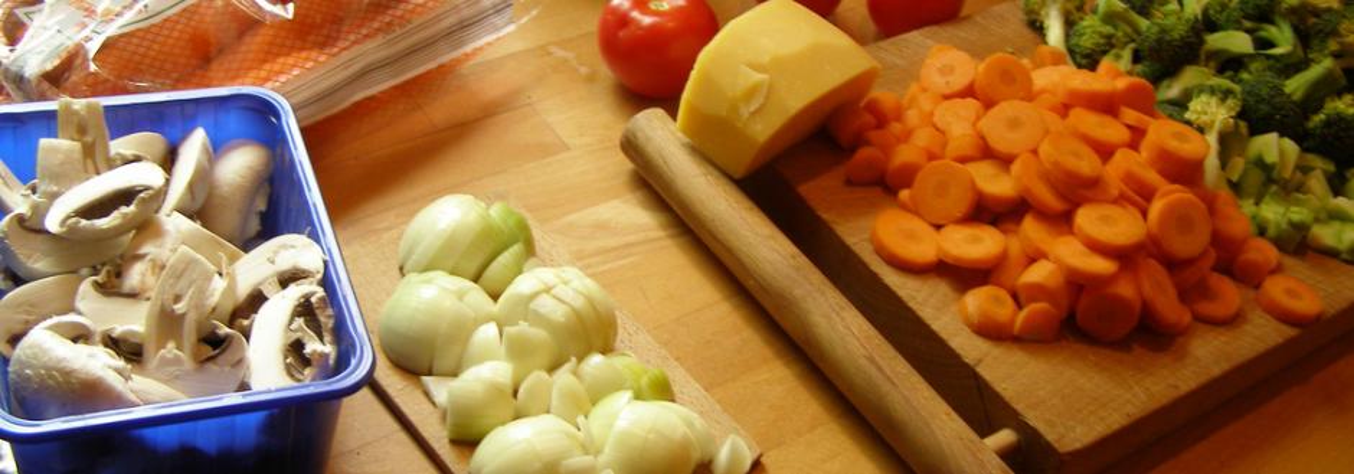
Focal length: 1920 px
length (the carrot slice pile): 9 in
3D dist the carrot slice pile at 1056,200 to the sliced mushroom at 66,378: 17 in
lens-to-carrot slice pile distance: 34 in
